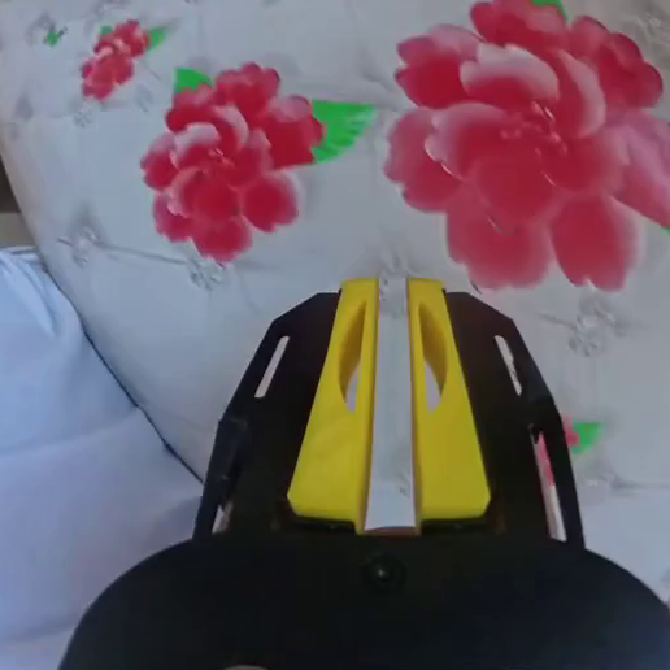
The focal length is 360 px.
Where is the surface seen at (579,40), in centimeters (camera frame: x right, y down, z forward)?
(16.4, -19.6, 15.7)

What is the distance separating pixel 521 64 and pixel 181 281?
0.270m

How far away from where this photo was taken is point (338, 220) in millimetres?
211

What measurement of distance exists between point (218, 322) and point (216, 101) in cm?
15.5

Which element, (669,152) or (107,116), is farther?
(107,116)

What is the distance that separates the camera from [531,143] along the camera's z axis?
0.585 feet

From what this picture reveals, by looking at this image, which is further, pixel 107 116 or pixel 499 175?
pixel 107 116

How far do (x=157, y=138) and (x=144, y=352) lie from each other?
0.159m

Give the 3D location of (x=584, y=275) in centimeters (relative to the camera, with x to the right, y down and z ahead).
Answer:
(14.9, -3.2, 18.3)

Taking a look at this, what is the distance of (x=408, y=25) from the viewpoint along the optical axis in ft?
0.596

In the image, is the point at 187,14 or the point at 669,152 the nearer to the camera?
the point at 669,152

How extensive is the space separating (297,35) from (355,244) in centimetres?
15.7

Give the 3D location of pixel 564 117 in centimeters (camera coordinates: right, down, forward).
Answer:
(14.1, -13.3, 17.1)

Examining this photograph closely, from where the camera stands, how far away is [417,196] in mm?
198

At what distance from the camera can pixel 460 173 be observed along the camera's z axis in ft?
0.626

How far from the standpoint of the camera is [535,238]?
0.187 m

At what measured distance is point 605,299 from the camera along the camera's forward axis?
18.2 centimetres

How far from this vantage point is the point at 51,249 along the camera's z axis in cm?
26.7

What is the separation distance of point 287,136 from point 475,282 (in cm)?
14.9

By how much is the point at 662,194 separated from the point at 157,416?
1.283 ft

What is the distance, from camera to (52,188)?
10.21 inches
